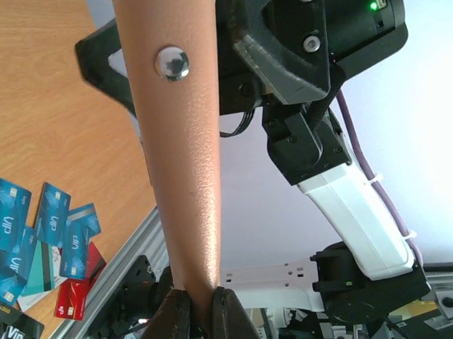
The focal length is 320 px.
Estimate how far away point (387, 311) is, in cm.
38.9
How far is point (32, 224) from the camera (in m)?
0.434
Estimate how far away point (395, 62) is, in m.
0.564
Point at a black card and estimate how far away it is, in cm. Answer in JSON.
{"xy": [9, 336], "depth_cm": 37.3}
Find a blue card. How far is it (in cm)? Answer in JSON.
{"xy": [53, 210], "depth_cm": 46.9}
